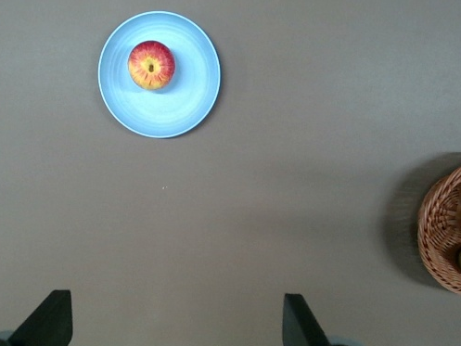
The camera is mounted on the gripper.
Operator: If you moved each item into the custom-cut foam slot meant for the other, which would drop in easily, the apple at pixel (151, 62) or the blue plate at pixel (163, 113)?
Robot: the apple
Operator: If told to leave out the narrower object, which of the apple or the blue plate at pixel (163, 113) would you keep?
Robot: the blue plate
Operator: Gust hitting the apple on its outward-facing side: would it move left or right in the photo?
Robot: right
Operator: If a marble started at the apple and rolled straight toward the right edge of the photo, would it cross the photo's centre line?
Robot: yes
